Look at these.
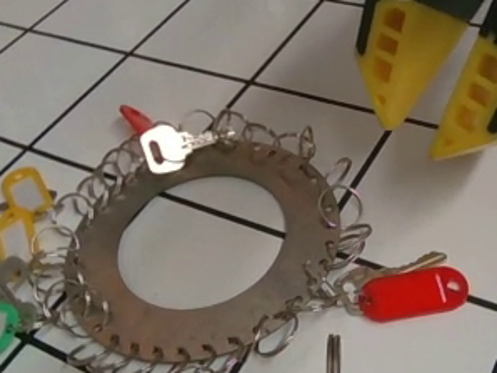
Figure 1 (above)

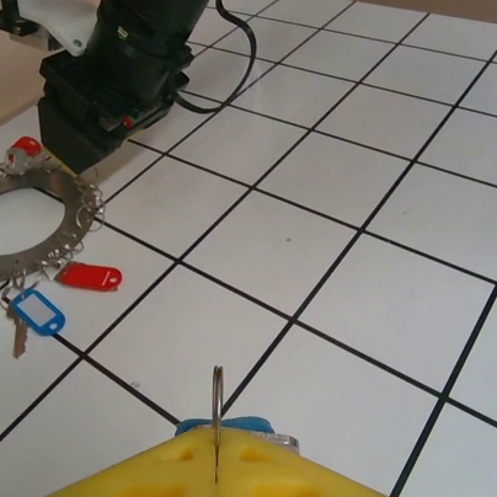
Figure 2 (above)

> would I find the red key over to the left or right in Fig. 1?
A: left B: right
B: right
